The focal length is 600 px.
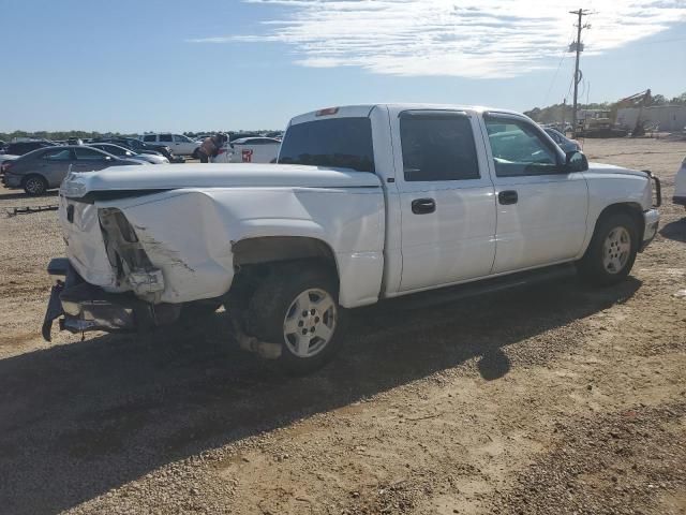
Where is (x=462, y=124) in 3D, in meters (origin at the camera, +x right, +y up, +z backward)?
(1.03, 1.14, -5.21)

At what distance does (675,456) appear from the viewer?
10.9 ft

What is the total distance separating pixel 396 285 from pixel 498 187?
1.36m

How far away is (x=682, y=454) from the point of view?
3.34 metres

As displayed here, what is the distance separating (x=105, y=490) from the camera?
3.09 meters

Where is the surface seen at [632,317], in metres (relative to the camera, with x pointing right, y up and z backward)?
(2.70, -0.55, -5.62)

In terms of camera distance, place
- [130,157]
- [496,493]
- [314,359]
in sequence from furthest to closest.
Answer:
[130,157], [314,359], [496,493]

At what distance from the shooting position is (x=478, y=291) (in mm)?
5328

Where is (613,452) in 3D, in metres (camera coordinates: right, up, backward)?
(1.51, -1.09, -3.38)

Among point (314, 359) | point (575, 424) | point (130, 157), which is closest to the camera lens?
point (575, 424)

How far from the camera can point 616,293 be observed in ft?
20.9

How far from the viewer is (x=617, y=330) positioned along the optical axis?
5281 mm

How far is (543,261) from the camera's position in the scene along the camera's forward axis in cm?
592

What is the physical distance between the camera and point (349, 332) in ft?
17.7

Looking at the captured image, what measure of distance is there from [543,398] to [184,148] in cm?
3926

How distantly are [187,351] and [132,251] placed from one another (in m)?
1.43

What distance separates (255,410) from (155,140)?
132ft

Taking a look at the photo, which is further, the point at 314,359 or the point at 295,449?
the point at 314,359

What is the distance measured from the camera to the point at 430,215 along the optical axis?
15.7ft

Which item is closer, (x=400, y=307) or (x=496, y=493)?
(x=496, y=493)

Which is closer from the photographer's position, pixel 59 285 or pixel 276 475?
pixel 276 475

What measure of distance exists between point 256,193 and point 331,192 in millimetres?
610

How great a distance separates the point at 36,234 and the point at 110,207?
8.30 m
